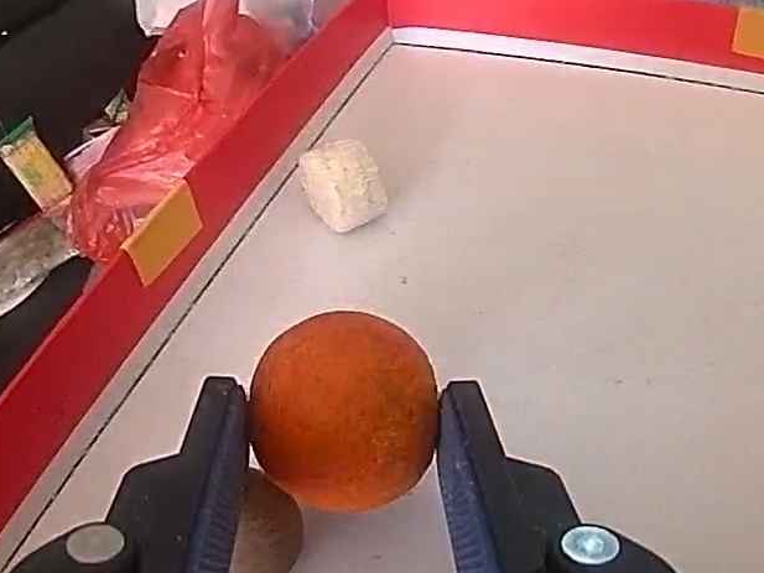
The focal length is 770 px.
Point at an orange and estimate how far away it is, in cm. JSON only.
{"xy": [344, 412], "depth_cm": 10.8}
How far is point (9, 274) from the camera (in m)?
0.735
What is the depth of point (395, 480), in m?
0.111
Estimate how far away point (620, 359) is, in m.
0.152
